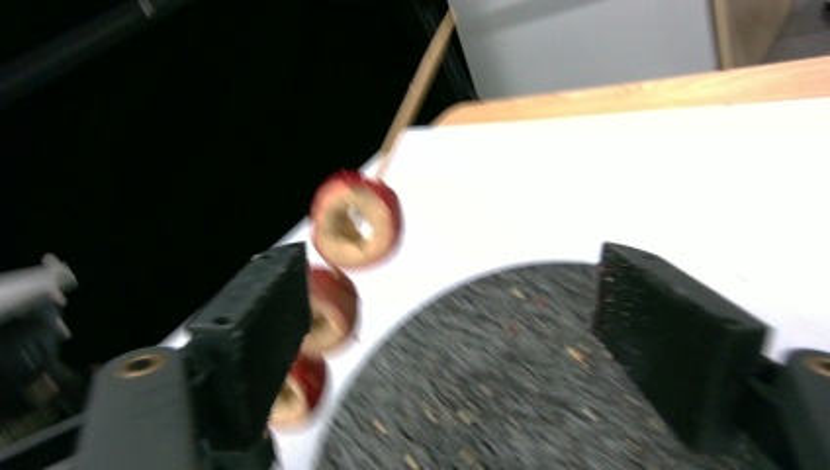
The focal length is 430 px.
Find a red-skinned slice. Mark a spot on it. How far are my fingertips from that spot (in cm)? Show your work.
Where the fingertips would meet: pixel (447, 267), depth ≈ 11.2 cm
Red-skinned slice: pixel (333, 292), depth ≈ 14.3 cm
Forward = object depth - fingertip depth = 14.3 - 11.2 = 3.1 cm
Right of the fingertips ≈ -3.6 cm
Down from the fingertips ≈ 1.1 cm
Distance = sqrt(forward^2 + right^2 + down^2) = sqrt(3.1^2 + (-3.6)^2 + 1.1^2) = 4.9 cm
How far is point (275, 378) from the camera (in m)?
0.08
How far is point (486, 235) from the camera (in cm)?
35.0
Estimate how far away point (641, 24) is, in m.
1.33
